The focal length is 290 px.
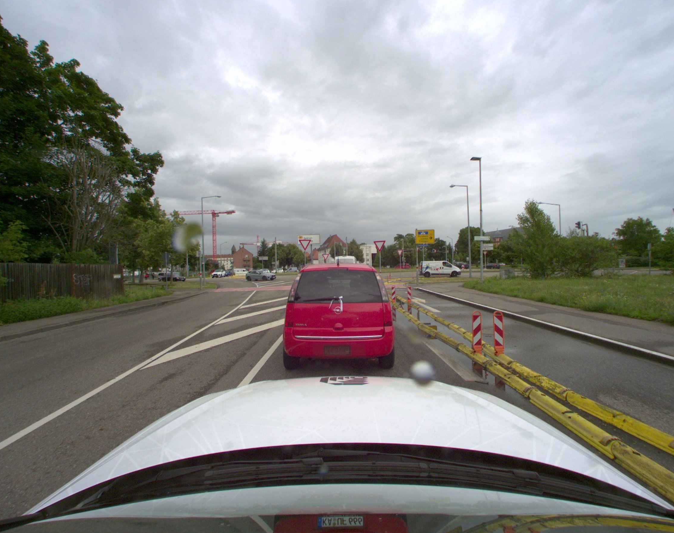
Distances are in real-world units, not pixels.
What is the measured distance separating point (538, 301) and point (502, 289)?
332 cm

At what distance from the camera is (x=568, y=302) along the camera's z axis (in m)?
9.47

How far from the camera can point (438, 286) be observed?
2000 centimetres

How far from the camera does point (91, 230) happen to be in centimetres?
1561

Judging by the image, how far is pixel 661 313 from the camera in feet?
22.1

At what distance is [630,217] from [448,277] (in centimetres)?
7458

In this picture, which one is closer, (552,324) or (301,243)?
(552,324)

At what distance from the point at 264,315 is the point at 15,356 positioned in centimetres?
555

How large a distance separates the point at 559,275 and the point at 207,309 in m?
22.9

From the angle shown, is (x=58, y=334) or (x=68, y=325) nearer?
(x=58, y=334)

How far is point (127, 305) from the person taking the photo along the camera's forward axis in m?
14.2

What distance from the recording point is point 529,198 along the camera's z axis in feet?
74.2

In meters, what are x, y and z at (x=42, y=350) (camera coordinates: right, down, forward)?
(-6.28, 1.78, 6.29)

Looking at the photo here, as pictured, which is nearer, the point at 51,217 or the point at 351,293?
the point at 351,293

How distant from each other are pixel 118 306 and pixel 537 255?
26.3 m

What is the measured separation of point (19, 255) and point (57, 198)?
4.08 m

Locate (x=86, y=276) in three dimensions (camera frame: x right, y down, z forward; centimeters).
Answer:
(-1182, 48, 1385)

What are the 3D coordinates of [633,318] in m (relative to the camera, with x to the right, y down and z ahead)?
(7.30, 1.26, 7.07)

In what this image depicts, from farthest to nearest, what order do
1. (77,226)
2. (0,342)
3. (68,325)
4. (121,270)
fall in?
(121,270) → (77,226) → (68,325) → (0,342)

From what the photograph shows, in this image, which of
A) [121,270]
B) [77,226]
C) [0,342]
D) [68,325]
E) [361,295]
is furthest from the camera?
[121,270]

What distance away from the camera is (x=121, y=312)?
12268 millimetres

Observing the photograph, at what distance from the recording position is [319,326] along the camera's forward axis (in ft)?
13.0

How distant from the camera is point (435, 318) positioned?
8.37 meters
